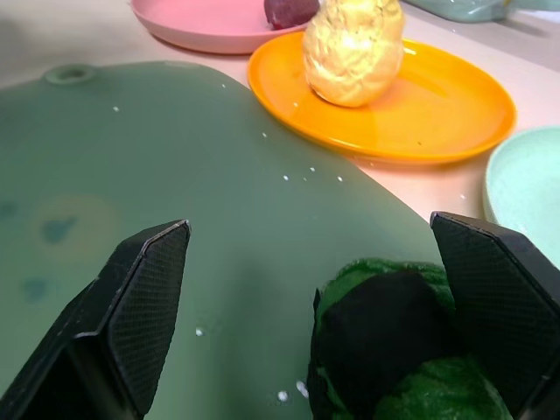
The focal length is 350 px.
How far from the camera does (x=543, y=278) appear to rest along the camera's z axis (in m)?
0.062

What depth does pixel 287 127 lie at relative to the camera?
0.709ft

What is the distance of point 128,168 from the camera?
188 mm

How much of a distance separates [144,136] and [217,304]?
12.3cm

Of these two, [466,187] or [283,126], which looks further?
[283,126]

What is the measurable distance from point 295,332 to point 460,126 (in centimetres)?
19.4

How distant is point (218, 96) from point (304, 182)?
0.105m

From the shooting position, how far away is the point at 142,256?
0.070 m

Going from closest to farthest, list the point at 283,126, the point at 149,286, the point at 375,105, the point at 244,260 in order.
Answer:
the point at 149,286 < the point at 244,260 < the point at 283,126 < the point at 375,105

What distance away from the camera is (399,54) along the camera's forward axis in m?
0.225

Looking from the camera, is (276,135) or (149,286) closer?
(149,286)

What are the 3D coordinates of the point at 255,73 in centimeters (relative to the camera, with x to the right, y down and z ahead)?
(-1.6, -9.9, 25.0)

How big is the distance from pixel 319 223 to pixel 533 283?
0.112 meters

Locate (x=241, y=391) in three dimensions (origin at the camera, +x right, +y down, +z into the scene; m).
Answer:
(-0.012, 0.060, 0.114)

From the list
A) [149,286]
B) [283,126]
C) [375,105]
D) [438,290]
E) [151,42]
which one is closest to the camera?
[149,286]

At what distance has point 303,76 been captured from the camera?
0.277 meters

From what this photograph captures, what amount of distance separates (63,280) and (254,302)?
7.9 centimetres

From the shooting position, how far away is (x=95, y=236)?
0.156 metres

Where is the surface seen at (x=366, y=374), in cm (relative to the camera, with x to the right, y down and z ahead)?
(2.0, 3.7, 7.8)

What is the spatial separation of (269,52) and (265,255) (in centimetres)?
19.3

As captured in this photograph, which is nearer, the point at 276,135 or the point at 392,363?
the point at 392,363

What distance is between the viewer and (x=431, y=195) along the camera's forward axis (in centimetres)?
19.5

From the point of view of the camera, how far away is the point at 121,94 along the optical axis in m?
0.242
